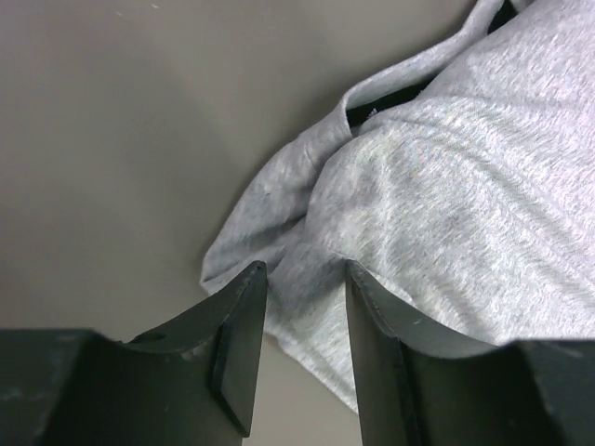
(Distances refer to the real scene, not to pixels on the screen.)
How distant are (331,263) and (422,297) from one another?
4.6 centimetres

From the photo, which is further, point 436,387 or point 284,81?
point 284,81

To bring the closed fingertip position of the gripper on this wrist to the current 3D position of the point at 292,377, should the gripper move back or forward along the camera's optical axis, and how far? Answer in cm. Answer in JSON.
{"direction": "forward", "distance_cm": 4.3}

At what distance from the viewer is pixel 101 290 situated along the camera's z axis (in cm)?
15.6

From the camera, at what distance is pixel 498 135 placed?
167mm

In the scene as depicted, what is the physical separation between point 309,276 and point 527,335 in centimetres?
11.8

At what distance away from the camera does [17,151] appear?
14.0cm

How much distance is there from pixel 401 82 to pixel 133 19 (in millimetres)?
125

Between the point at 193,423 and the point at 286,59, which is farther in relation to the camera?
the point at 286,59

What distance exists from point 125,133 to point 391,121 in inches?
4.47

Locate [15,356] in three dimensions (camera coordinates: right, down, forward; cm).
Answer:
(-2.7, 1.2, 3.3)

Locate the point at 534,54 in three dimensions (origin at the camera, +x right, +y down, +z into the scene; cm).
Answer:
(11.5, -8.4, 17.7)

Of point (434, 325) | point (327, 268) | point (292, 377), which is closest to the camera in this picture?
point (434, 325)

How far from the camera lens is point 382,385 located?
73mm

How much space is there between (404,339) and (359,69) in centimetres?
15.1

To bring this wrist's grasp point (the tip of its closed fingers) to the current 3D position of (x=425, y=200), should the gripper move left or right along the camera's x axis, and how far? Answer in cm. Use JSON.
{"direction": "right", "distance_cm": 5.3}

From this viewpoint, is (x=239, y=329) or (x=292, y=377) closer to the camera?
(x=239, y=329)

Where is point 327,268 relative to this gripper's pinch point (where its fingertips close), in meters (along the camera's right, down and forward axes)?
(0.010, 0.000, 0.008)

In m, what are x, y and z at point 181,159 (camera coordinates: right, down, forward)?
(-0.054, -0.029, 0.161)

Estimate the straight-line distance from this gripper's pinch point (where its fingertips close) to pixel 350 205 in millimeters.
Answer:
34

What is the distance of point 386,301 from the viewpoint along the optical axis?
0.324 feet

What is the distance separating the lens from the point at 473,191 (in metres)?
0.163

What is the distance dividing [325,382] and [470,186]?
12.1cm

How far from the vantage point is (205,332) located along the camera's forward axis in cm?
7.8

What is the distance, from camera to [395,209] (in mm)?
158

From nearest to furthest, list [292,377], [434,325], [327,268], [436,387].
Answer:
[436,387] < [434,325] < [327,268] < [292,377]

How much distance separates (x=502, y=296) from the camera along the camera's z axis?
0.172m
